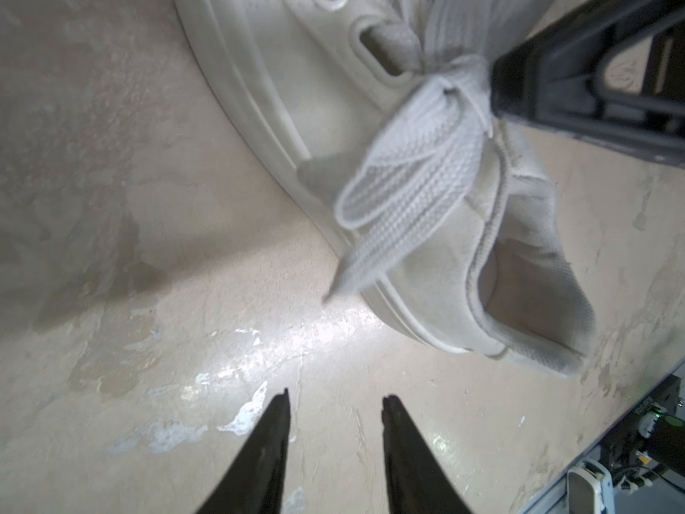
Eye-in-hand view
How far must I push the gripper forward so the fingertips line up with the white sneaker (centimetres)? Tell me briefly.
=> Something like 1.9 centimeters.
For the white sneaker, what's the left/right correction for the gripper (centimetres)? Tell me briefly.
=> My estimate is 2.8 centimeters right.
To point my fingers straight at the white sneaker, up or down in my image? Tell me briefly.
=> Up, in its own frame.
